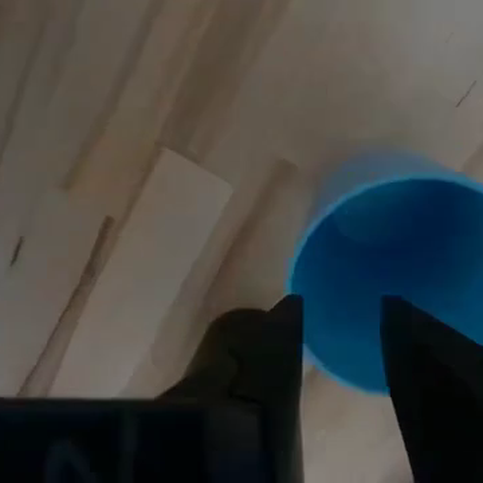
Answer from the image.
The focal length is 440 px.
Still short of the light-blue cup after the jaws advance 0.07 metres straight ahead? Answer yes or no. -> yes
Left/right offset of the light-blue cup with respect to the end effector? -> 0.046 metres right
